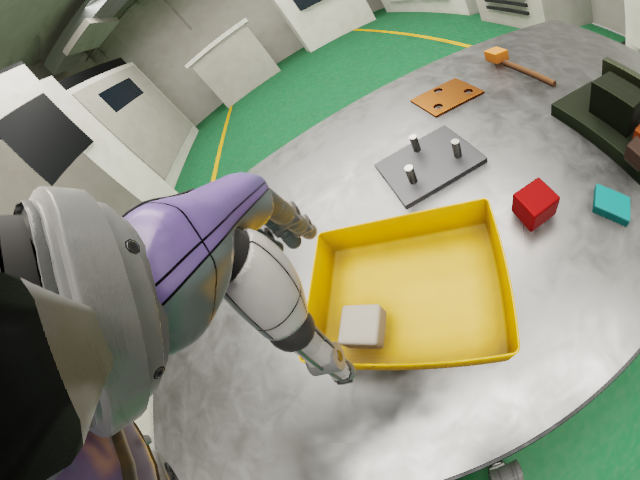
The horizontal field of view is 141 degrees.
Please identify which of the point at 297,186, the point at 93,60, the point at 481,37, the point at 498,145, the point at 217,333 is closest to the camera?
the point at 498,145

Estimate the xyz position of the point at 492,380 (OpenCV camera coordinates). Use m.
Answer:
(0.201, 0.164, 0.224)

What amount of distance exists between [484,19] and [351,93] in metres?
2.784

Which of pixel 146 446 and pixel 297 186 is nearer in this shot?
pixel 146 446

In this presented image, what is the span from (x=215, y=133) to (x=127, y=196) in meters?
3.494

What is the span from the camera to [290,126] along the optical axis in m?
2.999

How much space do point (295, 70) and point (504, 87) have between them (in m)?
5.569

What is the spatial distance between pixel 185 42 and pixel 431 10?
6665mm

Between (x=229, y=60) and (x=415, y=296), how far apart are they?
6.954 metres

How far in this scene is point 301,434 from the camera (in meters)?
0.298

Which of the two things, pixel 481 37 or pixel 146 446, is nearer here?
pixel 146 446

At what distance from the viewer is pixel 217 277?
0.231ft

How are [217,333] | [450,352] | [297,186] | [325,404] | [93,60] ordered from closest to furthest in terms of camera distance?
[450,352]
[325,404]
[217,333]
[297,186]
[93,60]

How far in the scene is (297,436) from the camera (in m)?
0.299

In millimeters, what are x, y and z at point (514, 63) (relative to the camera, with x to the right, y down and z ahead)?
(524, -475, 441)

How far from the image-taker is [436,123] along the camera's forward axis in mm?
495

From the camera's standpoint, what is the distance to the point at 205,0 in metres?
4.604

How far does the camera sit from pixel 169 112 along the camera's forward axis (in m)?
5.352

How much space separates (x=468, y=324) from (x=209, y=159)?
4.607m

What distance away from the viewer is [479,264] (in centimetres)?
30.5

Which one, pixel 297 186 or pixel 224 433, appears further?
pixel 297 186

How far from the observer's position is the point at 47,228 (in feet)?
0.094

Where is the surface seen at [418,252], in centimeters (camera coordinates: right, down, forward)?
(14.6, 1.9, 36.5)
